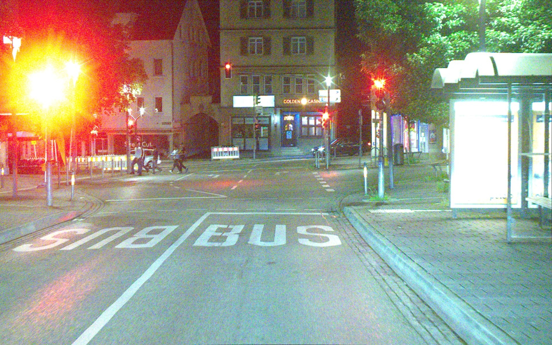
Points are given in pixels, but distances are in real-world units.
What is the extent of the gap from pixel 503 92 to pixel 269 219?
576 centimetres

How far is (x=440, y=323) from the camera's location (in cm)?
856

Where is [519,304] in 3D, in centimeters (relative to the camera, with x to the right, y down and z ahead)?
(213, 117, 856)

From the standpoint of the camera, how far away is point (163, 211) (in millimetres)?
22855

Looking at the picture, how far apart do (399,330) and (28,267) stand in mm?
6160

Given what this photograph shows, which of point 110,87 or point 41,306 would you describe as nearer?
point 41,306

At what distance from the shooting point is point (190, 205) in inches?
984

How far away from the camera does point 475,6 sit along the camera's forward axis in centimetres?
2048

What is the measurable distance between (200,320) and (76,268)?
172 inches

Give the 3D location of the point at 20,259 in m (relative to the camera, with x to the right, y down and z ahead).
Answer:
(-3.55, 1.26, 13.82)

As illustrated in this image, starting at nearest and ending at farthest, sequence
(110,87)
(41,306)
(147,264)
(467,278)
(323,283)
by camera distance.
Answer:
(41,306)
(467,278)
(323,283)
(147,264)
(110,87)

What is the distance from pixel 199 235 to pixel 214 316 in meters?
7.85

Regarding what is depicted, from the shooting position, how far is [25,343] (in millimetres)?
7672

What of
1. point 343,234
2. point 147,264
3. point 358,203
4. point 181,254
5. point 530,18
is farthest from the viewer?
point 358,203

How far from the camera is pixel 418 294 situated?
1031 centimetres

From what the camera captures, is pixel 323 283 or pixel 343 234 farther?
pixel 343 234

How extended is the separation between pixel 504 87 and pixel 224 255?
5007mm

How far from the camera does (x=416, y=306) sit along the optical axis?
30.9 ft

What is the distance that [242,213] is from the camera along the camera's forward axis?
22.0m

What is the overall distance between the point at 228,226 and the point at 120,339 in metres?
10.7

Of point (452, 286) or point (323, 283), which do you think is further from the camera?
point (323, 283)

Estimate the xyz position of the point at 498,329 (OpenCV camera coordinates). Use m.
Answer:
(1.70, 1.20, 7.45)

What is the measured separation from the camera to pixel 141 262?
13.0 meters
